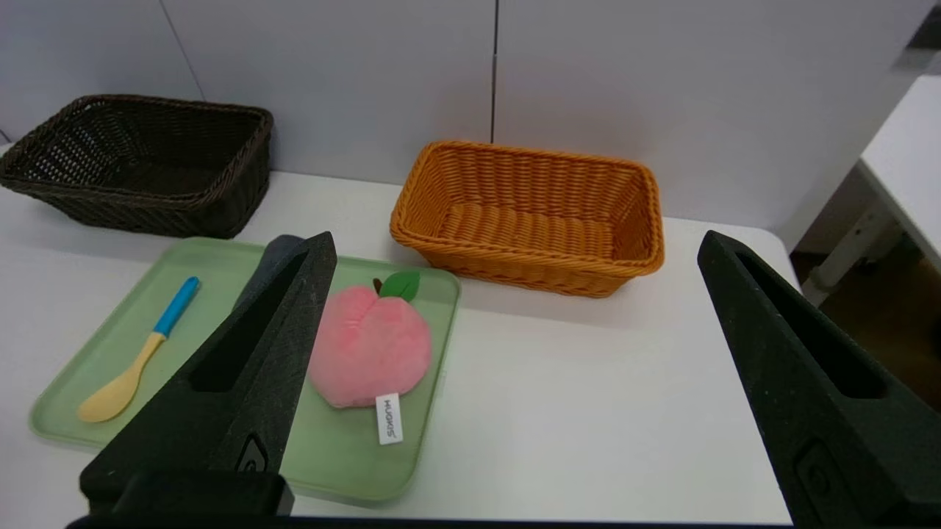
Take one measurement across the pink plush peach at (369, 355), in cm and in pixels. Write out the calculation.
Real span ≈ 10.6 cm
Endpoints: (355, 286), (378, 395)
Span in the image = √((378 - 355)² + (395 - 286)²) = 111 px
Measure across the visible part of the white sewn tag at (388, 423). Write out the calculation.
Real span ≈ 4.2 cm
Endpoints: (386, 394), (391, 443)
Span in the image = √((391 - 386)² + (443 - 394)²) = 49 px
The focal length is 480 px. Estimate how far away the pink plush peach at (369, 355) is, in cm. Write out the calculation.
Distance = focal length × real span / span in the image = 480 × 10.6 / 111 = 45.8 cm
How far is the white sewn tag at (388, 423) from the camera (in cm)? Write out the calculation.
Distance = focal length × real span / span in the image = 480 × 4.2 / 49 = 41.1 cm
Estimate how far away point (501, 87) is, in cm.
56.5
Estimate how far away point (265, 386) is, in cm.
8.0
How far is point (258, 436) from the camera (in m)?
0.08
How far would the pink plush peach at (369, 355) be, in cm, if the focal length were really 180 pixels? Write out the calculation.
Distance = focal length × real span / span in the image = 180 × 10.6 / 111 = 17.2 cm
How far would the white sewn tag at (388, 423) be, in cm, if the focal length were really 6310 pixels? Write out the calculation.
Distance = focal length × real span / span in the image = 6310 × 4.2 / 49 = 540.9 cm
